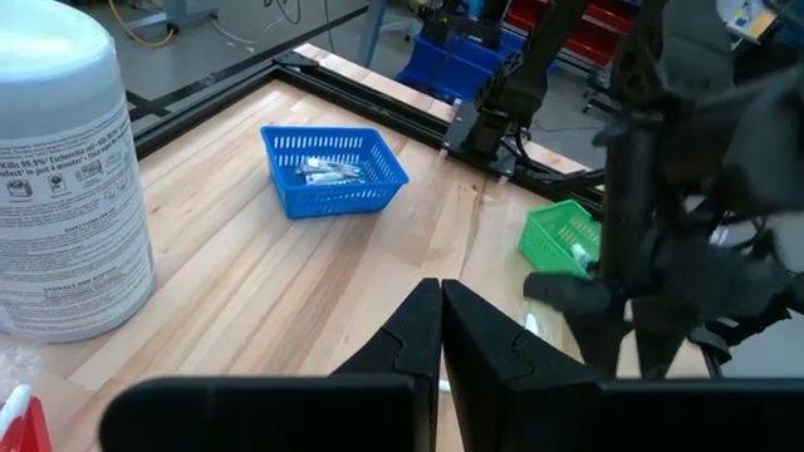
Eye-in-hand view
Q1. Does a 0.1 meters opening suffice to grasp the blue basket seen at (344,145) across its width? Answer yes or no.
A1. no

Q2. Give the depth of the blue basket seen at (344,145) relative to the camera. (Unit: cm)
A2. 53.9 centimeters

